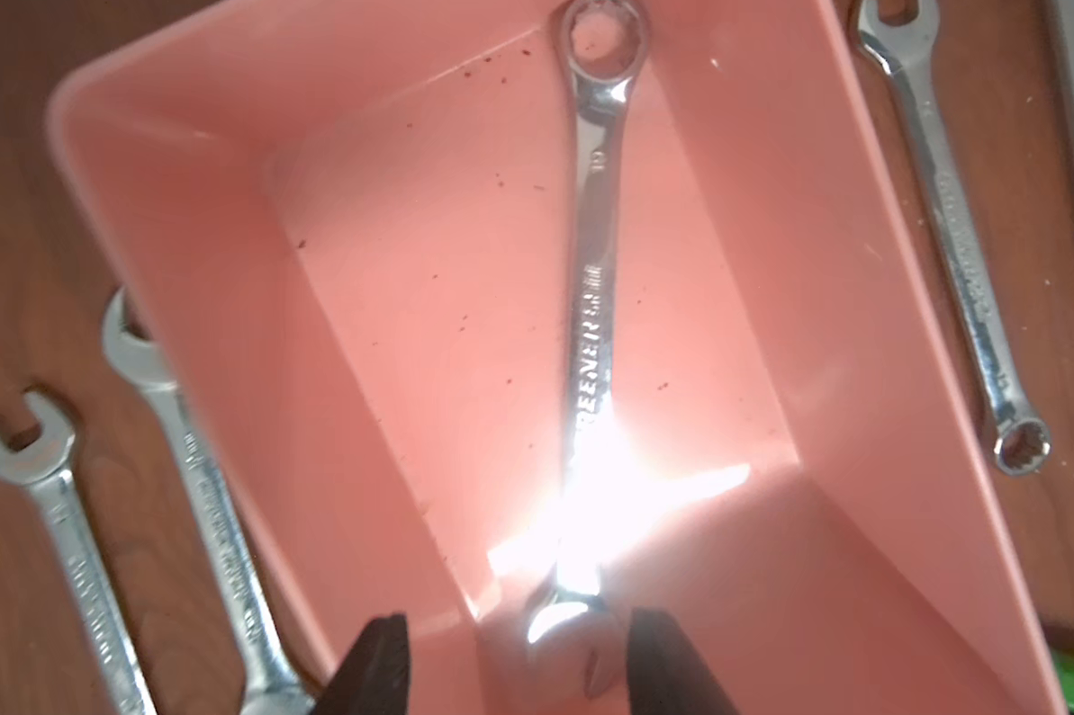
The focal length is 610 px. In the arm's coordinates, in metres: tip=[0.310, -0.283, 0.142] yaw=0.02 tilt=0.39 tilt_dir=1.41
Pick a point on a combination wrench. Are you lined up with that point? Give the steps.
Combination wrench: at (595, 258)
Going straight down, the gripper lands at: (503, 391)
Offset right in the image ~ 0.034 m
Offset up in the image ~ 0.046 m
Image right, in the arm's axes = (cos(yaw), sin(yaw)) = (cos(0.02), sin(0.02)) = (1.000, 0.020)
Image up, in the arm's axes = (-sin(yaw), cos(yaw)) = (-0.020, 1.000)
Move = offset right * image right + offset up * image up = 0.034 * (1.000, 0.020) + 0.046 * (-0.020, 1.000) = (0.033, 0.047) m
New position = tip + move = (0.310, -0.283) + (0.033, 0.047) = (0.343, -0.236) m
Distance to move = sqrt(0.033**2 + 0.047**2) = 0.057 m
Lined up (within 0.02 m)? 0.057 >= 0.02, so no
